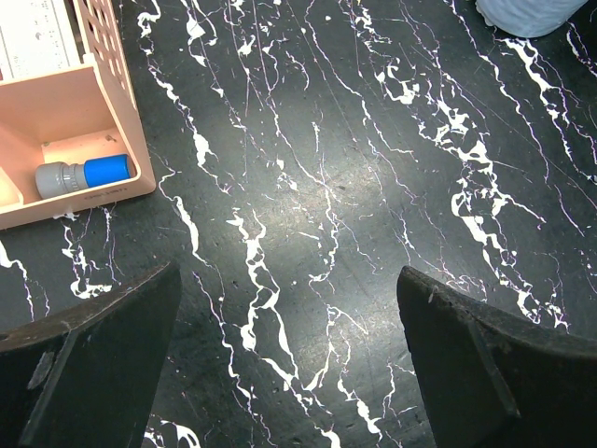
### I need to know: is the table at (326, 187) over 230 millimetres from the camera? Answer yes or no.
Yes

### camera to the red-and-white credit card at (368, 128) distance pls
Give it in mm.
I'd need a view that shows the red-and-white credit card, and this one doesn't.

